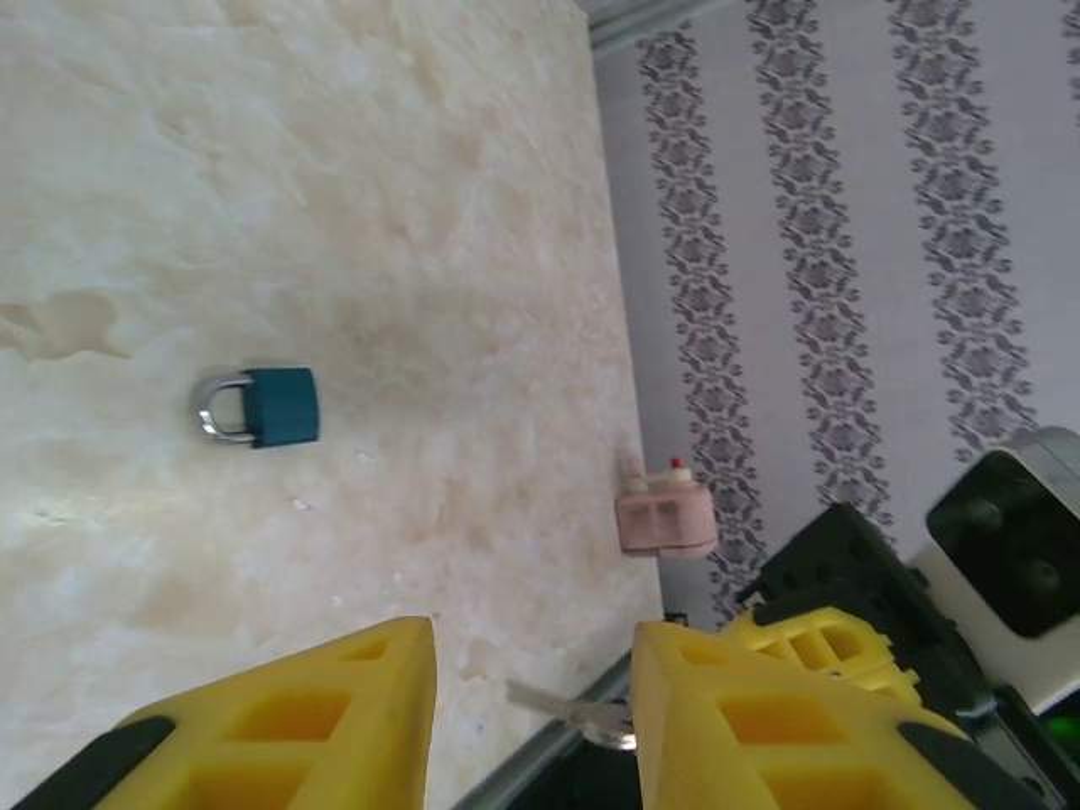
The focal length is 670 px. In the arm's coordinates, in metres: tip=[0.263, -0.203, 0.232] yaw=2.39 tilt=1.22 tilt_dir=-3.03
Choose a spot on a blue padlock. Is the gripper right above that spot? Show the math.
Blue padlock: pixel (270, 407)
Going straight down, the gripper lands: left of the image
Offset right in the image ≈ 0.103 m
Offset up in the image ≈ 0.103 m
Image right, in the arm's axes = (cos(yaw), sin(yaw)) = (cos(2.39), sin(2.39)) = (-0.731, 0.683)
Image up, in the arm's axes = (-sin(yaw), cos(yaw)) = (-0.683, -0.731)
Move = offset right × image right + offset up × image up = 0.103 × (-0.731, 0.683) + 0.103 × (-0.683, -0.731) = (-0.146, -0.005) m
Goal = tip + move = (0.263, -0.203) + (-0.146, -0.005) = (0.117, -0.208) m
Distance to move = √((-0.146)² + (-0.005)²) = 0.146 m
Lined up (within 0.02 m)? 0.146 ≥ 0.02, so no
